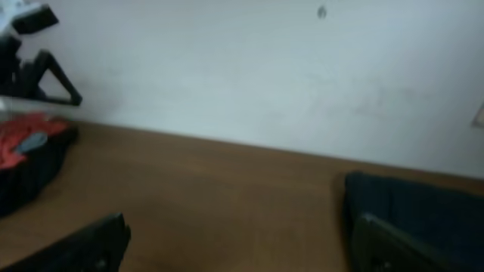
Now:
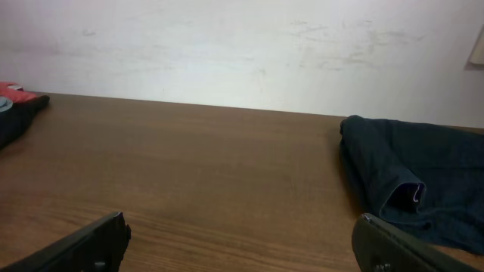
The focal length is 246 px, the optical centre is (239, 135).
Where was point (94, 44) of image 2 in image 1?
[120, 81]
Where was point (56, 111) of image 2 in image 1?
[85, 144]
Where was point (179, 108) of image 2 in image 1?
[196, 143]
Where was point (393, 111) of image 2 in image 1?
[399, 158]
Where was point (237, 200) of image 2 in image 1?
[247, 257]
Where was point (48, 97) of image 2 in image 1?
[77, 130]
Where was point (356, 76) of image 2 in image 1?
[364, 125]
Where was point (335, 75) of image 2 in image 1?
[344, 123]
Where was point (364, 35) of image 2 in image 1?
[373, 90]
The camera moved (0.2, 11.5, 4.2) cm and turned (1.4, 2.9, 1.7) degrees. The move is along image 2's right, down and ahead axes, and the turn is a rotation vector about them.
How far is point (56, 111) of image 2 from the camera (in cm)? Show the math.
Match in image 1: (85, 144)
Lens distortion: small
With the camera's turn undone = (85, 144) rotated by (-1.4, -2.9, -1.7) degrees = (67, 155)
Disparity in y = 155 - 111 = 44 px
Pixels from centre = 155 - 135 = 20 px
Depth = (focal length * move down - pixels from centre * move ahead) / disparity = (246 * 11.5 - 20 * 4.2) / 44 = (2829 - 84) / 44 = 2745 / 44 = 62.4 cm
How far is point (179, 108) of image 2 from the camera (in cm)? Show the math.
Match in image 1: (196, 143)
Lens distortion: small
With the camera's turn undone = (196, 143) rotated by (-1.4, -2.9, -1.7) degrees = (183, 151)
Disparity in y = 151 - 108 = 43 px
Pixels from centre = 151 - 135 = 16 px
Depth = (focal length * move down - pixels from centre * move ahead) / disparity = (246 * 11.5 - 16 * 4.2) / 43 = (2829 - 67.2) / 43 = 2761.8 / 43 = 64.2 cm
